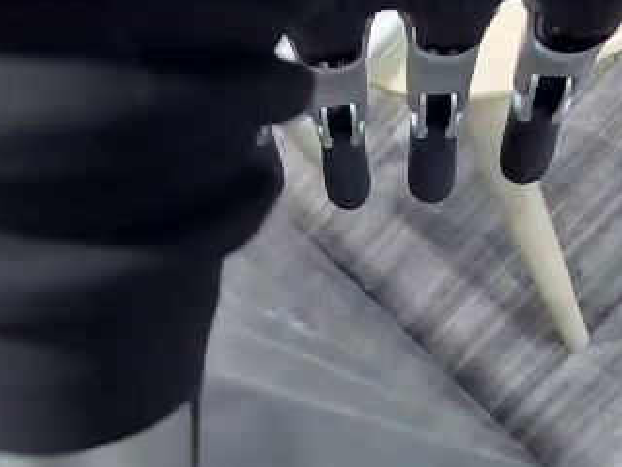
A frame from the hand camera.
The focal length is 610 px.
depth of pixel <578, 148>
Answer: 66.6 cm
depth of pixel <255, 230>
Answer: 6.6 cm
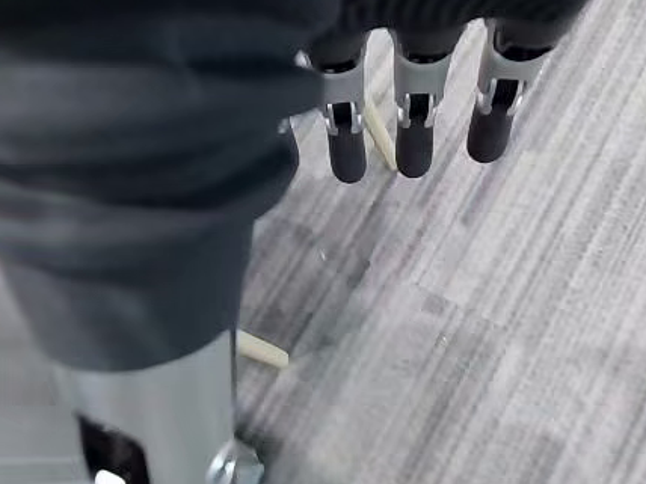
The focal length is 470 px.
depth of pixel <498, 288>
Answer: 59.5 cm
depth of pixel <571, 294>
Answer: 56.5 cm
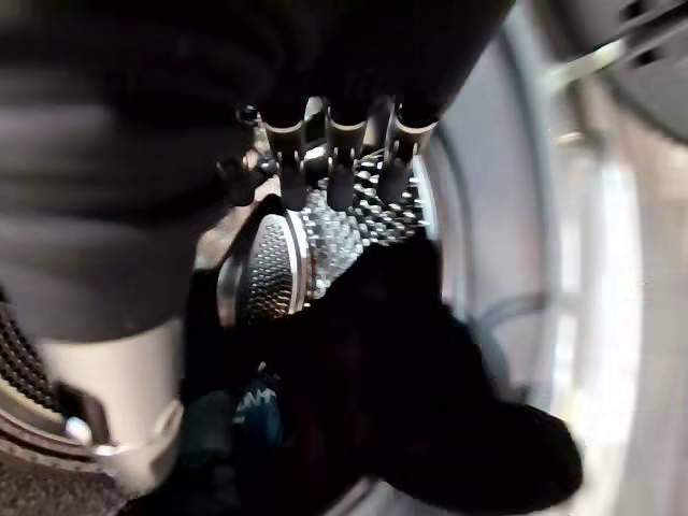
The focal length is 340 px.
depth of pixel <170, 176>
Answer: 6.4 cm
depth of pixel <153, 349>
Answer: 9.6 cm
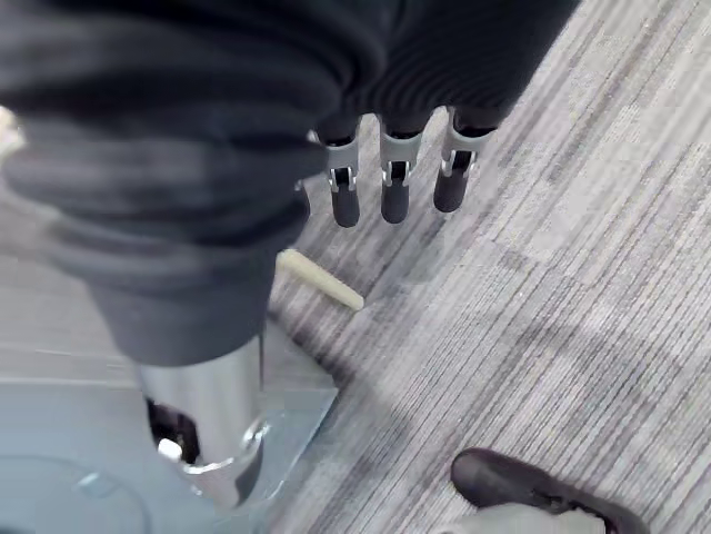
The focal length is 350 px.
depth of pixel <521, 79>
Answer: 8.5 cm
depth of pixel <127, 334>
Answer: 5.9 cm
